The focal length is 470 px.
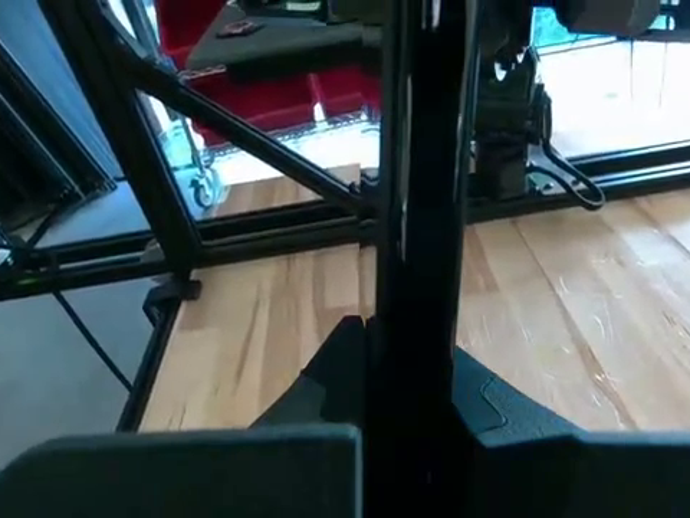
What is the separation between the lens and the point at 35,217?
232.0 cm

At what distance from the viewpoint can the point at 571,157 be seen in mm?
549

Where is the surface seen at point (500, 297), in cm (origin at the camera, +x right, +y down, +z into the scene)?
(14.2, 3.5, 42.0)

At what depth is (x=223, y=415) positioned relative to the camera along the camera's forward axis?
36.9 cm

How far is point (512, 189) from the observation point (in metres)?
0.492

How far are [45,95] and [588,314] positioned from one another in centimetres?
233.4

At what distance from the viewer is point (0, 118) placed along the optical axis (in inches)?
80.61

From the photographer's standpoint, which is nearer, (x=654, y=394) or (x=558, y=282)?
(x=654, y=394)

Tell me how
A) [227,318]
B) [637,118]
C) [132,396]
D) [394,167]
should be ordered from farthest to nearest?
[637,118] > [227,318] > [132,396] > [394,167]

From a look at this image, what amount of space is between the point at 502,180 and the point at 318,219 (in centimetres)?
21.2

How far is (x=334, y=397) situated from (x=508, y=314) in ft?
1.203

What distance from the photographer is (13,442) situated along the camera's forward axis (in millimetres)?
1329

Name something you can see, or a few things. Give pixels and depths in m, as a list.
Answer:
- dark upright bar (420, 216): 0.066 m

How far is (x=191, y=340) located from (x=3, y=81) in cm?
219.8

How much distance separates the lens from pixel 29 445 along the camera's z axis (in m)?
1.316

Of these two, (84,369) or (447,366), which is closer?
(447,366)

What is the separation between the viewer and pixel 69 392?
1.450 m

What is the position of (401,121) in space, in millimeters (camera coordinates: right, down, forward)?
(8, -19, 64)
